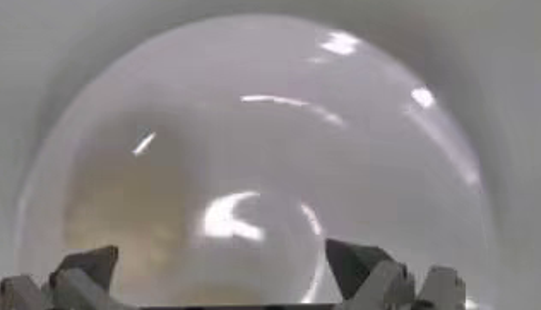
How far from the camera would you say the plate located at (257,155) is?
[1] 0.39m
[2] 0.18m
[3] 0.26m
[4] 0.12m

[1]

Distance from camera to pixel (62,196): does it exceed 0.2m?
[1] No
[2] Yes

[2]

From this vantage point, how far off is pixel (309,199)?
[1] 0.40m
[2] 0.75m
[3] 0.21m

[1]

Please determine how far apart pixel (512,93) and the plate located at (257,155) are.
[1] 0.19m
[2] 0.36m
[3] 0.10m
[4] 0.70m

[1]

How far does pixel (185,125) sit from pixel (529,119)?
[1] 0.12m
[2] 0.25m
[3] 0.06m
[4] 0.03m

[2]

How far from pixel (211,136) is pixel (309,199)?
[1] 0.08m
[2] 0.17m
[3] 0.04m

[1]

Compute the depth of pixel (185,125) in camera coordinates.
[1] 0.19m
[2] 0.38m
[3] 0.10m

[2]

